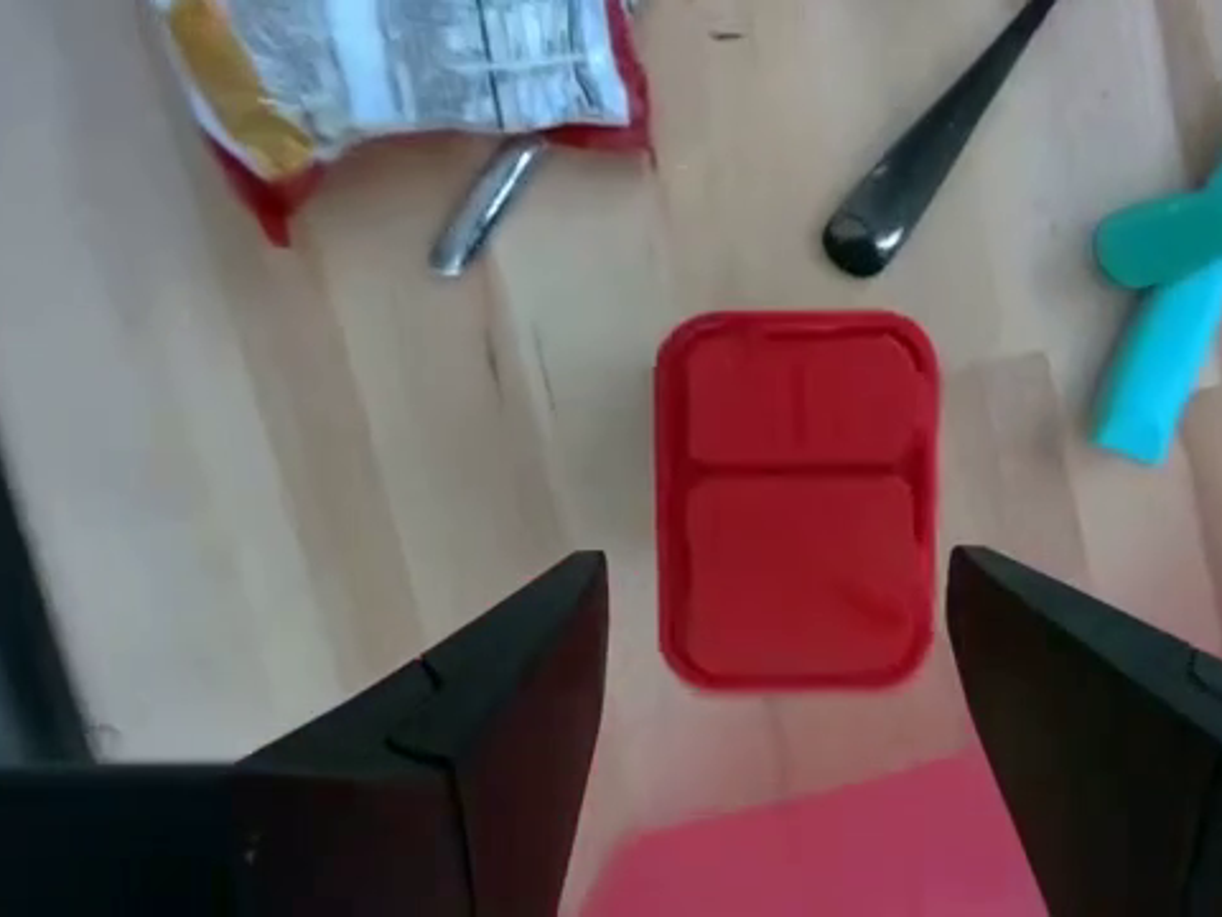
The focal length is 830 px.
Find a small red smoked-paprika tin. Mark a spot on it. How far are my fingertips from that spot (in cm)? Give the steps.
Where the fingertips would meet: pixel (796, 595), depth ≈ 10.9 cm
Small red smoked-paprika tin: pixel (795, 497), depth ≈ 13.5 cm
Forward = object depth - fingertip depth = 13.5 - 10.9 = 2.6 cm
Right of the fingertips ≈ 0.2 cm
Down from the fingertips ≈ -1.1 cm
Distance = √(forward² + right² + down²) = √(2.6² + 0.2² + (-1.1)²) = 2.8 cm
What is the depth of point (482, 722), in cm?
6.4
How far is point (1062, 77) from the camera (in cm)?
20.8
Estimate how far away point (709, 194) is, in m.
0.211
